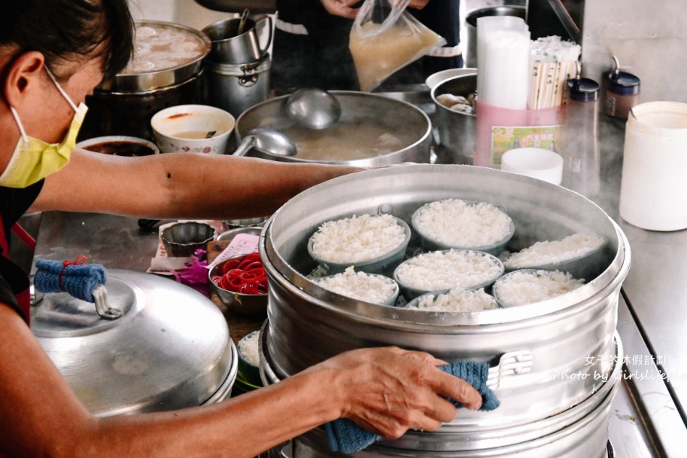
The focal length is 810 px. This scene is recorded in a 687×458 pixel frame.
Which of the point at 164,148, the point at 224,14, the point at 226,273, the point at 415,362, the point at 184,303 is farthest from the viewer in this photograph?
the point at 224,14

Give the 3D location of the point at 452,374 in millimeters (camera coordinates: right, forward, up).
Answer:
(175, 1302, -232)

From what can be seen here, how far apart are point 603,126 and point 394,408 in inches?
69.2

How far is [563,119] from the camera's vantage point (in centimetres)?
262

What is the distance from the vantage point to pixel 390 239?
182 cm

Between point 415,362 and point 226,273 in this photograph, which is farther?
point 226,273

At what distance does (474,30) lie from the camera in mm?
3681

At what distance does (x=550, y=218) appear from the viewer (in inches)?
72.3

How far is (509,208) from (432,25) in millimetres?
2297

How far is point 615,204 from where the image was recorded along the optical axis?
276 centimetres

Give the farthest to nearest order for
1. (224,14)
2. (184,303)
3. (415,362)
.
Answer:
(224,14) > (184,303) > (415,362)

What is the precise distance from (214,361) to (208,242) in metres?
0.91

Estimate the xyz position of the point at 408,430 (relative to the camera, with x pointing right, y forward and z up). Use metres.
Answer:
(0.11, 1.39, -0.34)

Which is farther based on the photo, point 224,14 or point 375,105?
point 224,14

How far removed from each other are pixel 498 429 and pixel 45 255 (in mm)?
1865

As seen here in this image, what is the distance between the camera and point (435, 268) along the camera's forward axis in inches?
68.5

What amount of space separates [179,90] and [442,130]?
43.7 inches

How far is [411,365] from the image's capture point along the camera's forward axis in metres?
1.30

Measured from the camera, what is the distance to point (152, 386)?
1.64 metres

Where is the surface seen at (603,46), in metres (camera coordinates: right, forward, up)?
(0.88, 2.72, 0.61)

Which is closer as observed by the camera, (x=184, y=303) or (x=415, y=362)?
(x=415, y=362)

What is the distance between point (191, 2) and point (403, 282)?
16.3ft

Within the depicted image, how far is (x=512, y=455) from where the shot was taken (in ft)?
4.58
